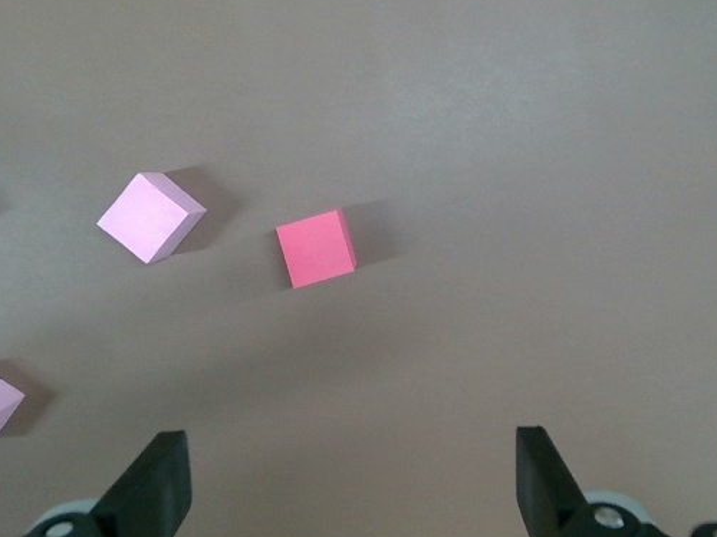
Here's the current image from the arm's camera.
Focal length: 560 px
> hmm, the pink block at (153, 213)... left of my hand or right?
left
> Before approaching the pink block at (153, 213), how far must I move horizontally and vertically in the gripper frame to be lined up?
204 mm to the left, 38 mm up
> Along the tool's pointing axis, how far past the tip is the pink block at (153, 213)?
around 352 mm
